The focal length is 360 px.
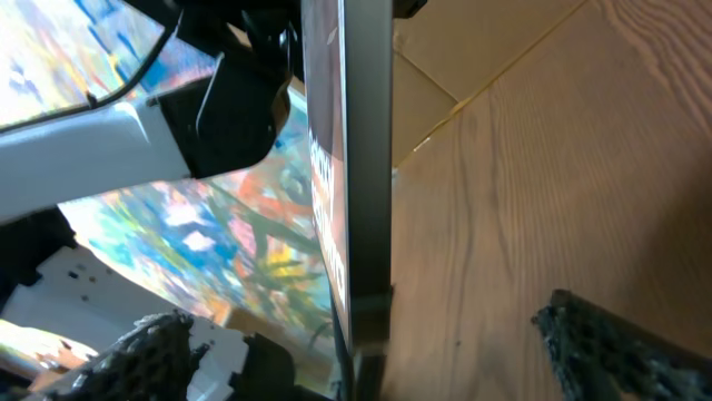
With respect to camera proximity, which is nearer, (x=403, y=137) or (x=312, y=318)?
(x=403, y=137)

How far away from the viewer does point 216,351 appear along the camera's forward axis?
0.349 m

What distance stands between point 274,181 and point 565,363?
0.966 metres

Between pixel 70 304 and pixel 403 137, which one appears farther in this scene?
pixel 403 137

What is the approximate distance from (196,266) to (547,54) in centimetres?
138.2

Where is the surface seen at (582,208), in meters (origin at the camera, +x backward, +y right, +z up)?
(-0.331, 0.212, -0.009)

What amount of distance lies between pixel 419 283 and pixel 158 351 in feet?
1.443

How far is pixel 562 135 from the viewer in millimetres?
411

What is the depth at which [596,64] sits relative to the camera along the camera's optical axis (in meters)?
0.429

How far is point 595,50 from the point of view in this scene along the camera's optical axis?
0.445m

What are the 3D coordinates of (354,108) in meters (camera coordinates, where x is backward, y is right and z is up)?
(-0.055, 0.000, 0.014)

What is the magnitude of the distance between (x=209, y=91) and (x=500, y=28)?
565 millimetres

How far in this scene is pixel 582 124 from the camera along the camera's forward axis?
394 millimetres

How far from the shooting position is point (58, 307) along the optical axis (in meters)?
0.289

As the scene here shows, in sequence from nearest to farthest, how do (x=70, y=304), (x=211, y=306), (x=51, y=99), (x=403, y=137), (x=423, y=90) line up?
(x=70, y=304) → (x=423, y=90) → (x=403, y=137) → (x=51, y=99) → (x=211, y=306)

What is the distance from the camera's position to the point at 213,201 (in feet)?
3.714

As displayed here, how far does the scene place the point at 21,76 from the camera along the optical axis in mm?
1015

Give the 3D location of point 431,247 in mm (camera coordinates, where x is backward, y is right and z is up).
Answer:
(-518, 112, -70)

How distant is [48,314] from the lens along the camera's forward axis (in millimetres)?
286

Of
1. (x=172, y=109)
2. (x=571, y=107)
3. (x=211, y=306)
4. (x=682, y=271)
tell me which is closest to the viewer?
(x=172, y=109)

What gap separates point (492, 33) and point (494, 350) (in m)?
0.517

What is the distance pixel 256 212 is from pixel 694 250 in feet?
3.367

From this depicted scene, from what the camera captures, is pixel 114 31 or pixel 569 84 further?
pixel 114 31
